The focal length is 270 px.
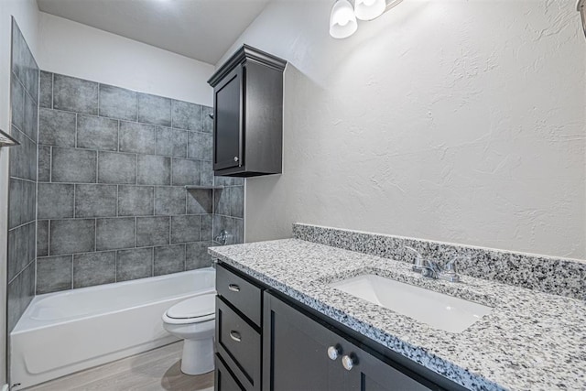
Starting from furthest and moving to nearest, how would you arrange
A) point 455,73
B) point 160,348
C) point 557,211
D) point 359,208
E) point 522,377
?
point 160,348, point 359,208, point 455,73, point 557,211, point 522,377

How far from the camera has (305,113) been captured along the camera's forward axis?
5.63 ft

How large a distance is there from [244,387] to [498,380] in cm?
98

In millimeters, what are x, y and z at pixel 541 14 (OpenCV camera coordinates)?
(759, -554, 827)

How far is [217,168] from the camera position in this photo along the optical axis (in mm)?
2102

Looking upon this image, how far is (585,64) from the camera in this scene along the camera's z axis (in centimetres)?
75

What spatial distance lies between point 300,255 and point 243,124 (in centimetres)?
98

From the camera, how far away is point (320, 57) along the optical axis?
1616mm

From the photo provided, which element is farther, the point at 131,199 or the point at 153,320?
the point at 131,199

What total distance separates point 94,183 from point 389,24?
2.64 meters

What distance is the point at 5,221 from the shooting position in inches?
61.5

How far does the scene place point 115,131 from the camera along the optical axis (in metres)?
2.55

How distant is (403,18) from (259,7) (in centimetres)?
144

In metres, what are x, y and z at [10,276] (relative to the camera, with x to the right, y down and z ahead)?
(-1.71, 0.49, 1.64)

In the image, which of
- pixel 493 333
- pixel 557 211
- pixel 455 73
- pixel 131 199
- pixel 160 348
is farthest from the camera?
pixel 131 199

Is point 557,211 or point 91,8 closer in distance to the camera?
point 557,211

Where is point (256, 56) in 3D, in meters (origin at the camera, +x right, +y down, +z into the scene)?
(-0.24, -0.91, 1.77)

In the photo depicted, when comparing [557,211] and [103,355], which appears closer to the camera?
[557,211]

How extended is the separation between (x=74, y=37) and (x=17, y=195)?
1.51 metres

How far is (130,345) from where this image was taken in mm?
2059

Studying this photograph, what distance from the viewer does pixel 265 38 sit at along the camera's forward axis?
2.16 metres

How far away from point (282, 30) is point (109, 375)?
2.69 meters

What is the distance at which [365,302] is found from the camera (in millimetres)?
707
